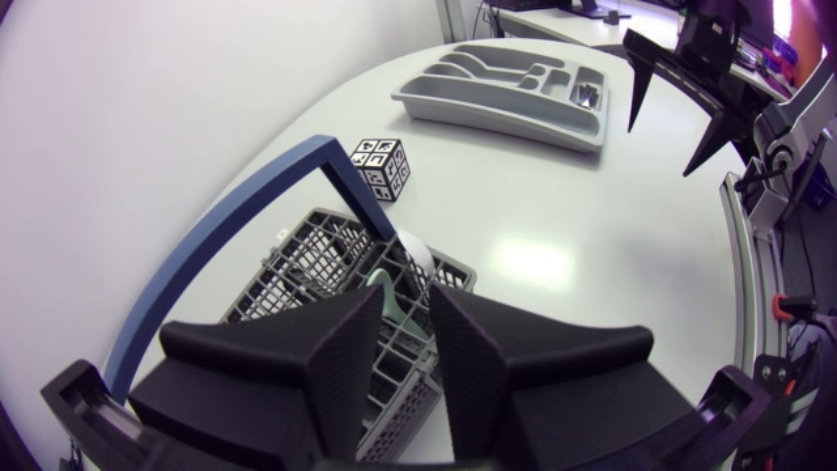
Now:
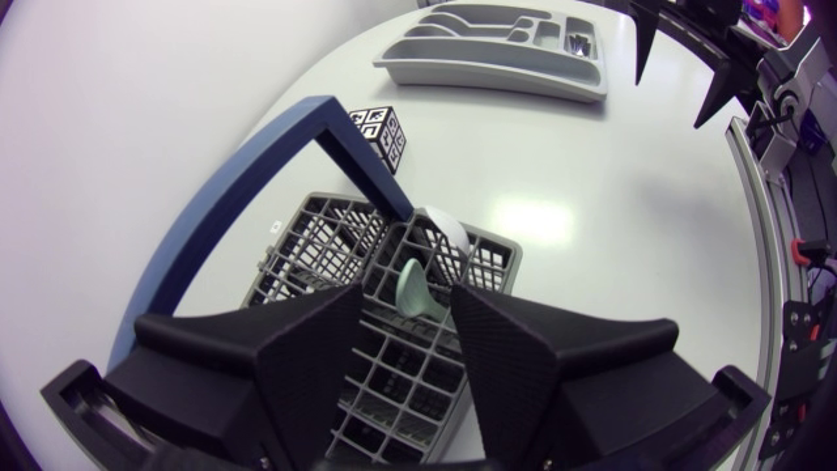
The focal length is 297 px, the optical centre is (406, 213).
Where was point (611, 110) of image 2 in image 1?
[606, 161]
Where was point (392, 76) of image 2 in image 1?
[408, 110]
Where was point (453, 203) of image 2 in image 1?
[444, 235]
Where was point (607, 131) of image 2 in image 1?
[599, 182]
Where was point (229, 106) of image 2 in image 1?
[252, 116]
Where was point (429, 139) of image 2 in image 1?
[432, 174]
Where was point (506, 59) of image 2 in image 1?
[514, 105]
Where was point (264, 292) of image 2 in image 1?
[264, 284]
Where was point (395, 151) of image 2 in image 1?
[398, 180]
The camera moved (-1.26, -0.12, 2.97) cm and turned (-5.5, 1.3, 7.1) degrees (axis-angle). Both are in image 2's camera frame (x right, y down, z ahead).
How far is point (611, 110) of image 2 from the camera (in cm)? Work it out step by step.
In image 1: (606, 161)
Lens distortion: too large to triangulate
Depth ≈ 31.6 cm
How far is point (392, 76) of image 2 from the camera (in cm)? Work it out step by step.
In image 1: (408, 110)
Lens distortion: too large to triangulate
Depth ≈ 45.5 cm
